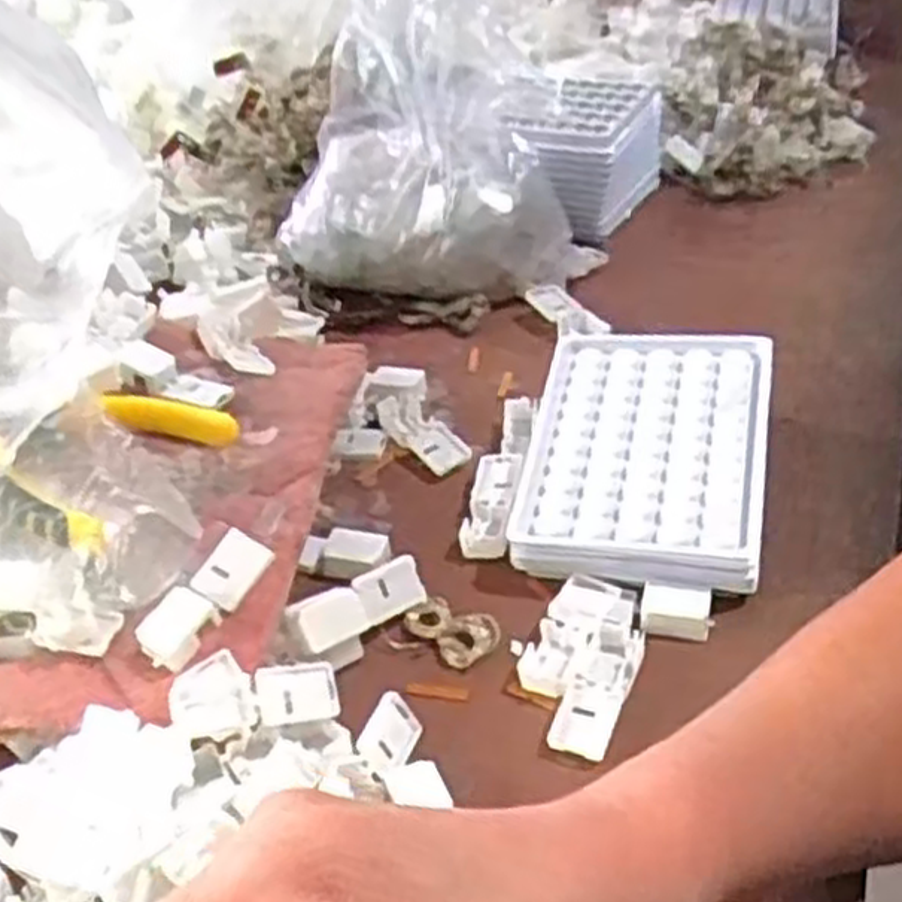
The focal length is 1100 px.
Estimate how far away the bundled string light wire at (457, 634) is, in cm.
42.0
